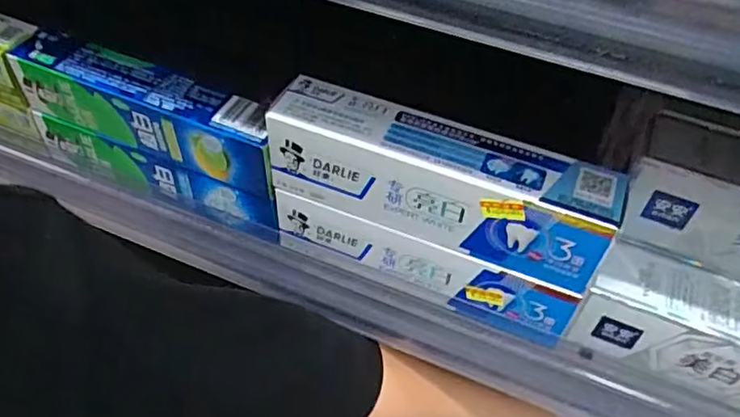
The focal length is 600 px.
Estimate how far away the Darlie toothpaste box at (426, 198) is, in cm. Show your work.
Edge pixels: (266, 122), (612, 239)
True span ≈ 19.9 cm
Span in the image = √((612 − 266)² + (239 − 122)²) = 365 px
Depth = focal length × true span / span in the image = 600 × 19.9 / 365 = 32.7 cm
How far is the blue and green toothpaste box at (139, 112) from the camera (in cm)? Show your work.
Edge pixels: (6, 56), (268, 157)
True span ≈ 17.8 cm
Span in the image = √((268 − 6)² + (157 − 56)²) = 281 px
Depth = focal length × true span / span in the image = 600 × 17.8 / 281 = 38.0 cm
